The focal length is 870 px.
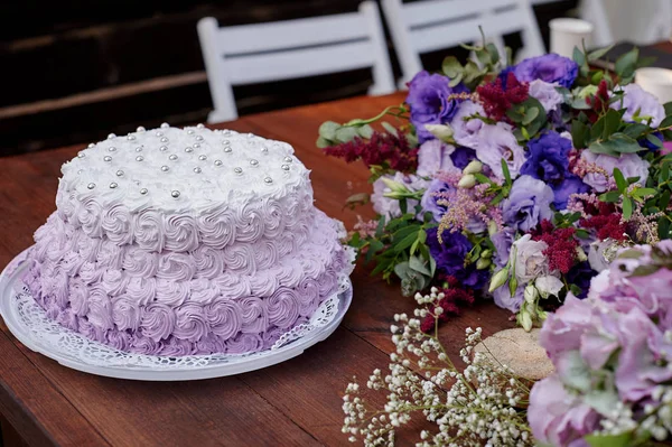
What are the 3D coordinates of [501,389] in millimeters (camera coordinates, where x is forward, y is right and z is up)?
(1075, 204, -205)

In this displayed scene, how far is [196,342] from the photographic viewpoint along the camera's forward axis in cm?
113

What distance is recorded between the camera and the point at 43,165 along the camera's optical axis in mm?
1769

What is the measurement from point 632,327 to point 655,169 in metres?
0.63

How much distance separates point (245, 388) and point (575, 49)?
0.81 meters

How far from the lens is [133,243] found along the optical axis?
1133 mm

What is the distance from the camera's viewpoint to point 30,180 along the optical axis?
1699 millimetres

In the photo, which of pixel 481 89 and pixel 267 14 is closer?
pixel 481 89

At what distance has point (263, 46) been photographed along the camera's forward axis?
91.2 inches

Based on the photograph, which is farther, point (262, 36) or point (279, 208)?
point (262, 36)

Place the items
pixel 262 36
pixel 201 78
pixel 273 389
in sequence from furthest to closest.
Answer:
1. pixel 201 78
2. pixel 262 36
3. pixel 273 389

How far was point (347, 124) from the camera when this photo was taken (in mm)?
1475

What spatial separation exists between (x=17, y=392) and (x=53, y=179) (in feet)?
2.28

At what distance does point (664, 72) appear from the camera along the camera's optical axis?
6.00 ft

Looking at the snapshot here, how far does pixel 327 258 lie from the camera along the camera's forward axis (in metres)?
1.24

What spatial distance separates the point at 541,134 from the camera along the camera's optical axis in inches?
51.7

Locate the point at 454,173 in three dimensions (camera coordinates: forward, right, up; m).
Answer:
(1.31, 0.18, 0.08)

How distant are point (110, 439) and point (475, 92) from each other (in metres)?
0.76

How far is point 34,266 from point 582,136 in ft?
2.72

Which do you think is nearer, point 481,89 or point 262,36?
point 481,89

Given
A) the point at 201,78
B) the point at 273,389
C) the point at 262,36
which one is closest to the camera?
the point at 273,389

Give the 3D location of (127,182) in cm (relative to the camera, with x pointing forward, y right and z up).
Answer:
(118, -28, 6)

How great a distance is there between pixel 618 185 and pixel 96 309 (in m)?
0.72
